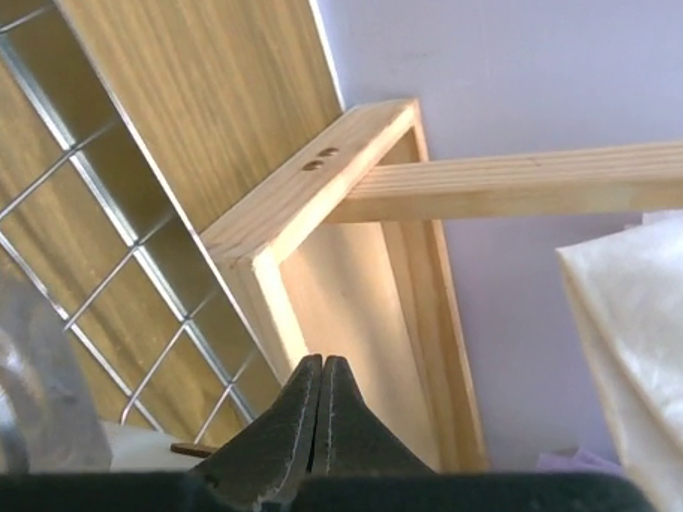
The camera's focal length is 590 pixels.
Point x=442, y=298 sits 50.9 cm from the camera.
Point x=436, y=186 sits 32.0 cm from the camera.
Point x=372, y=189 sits 34.0 cm from the camera.
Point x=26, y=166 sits 22.4 cm from the camera.
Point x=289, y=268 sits 37.3 cm from the camera.
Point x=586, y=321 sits 37.0 cm from the camera.
